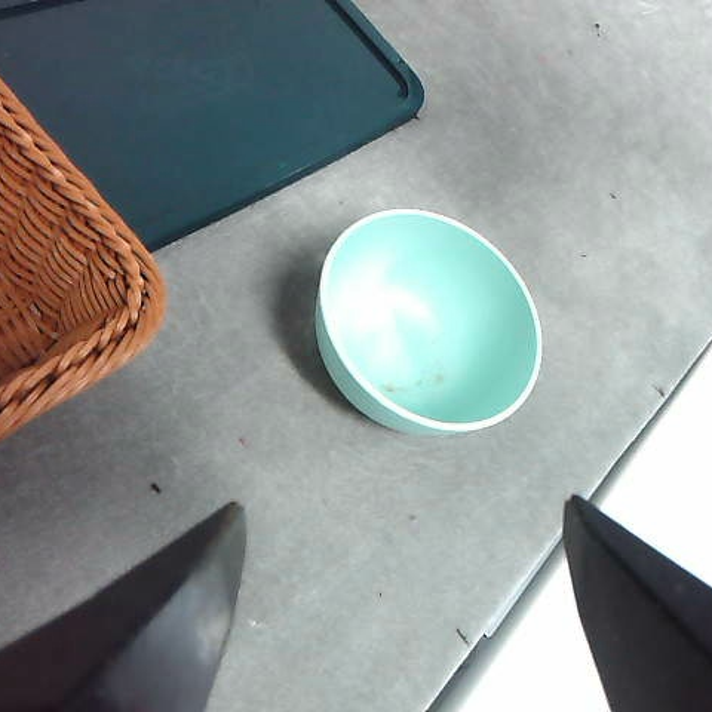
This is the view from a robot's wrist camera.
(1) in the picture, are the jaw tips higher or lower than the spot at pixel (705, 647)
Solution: Higher.
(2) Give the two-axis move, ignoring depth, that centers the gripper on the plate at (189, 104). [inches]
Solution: Left: 4.9 inches / up: 2.8 inches.
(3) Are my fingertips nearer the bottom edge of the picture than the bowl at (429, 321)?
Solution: Yes.
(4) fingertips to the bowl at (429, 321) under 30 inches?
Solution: Yes.
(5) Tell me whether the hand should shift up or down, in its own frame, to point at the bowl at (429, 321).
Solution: Down.
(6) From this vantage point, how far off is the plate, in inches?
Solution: 15.2 inches.
